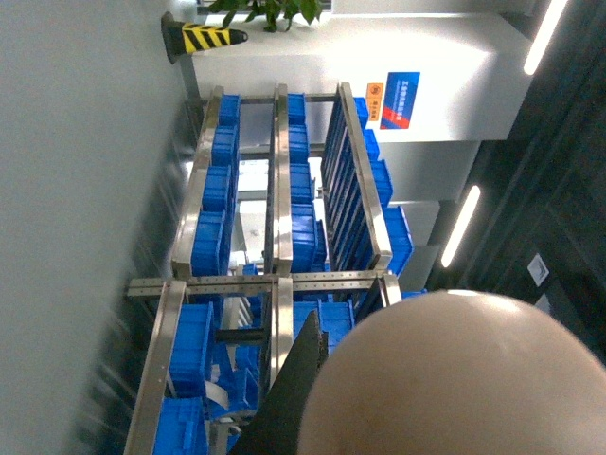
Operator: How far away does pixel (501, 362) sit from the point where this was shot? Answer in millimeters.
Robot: About 66 mm.
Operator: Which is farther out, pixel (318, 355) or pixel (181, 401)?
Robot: Pixel (181, 401).
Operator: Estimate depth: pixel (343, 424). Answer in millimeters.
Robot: About 67 mm.
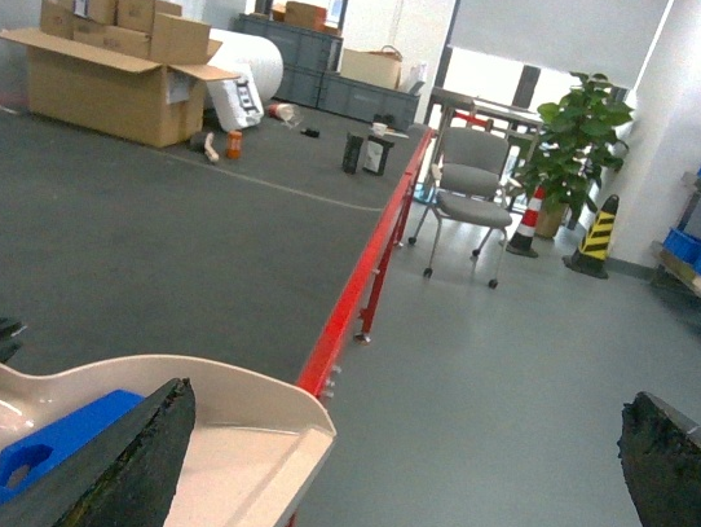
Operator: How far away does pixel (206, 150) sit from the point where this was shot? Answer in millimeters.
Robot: About 1592 mm.
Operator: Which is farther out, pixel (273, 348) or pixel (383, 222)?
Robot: Pixel (383, 222).
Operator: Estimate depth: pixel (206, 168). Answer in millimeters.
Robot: About 1465 mm.
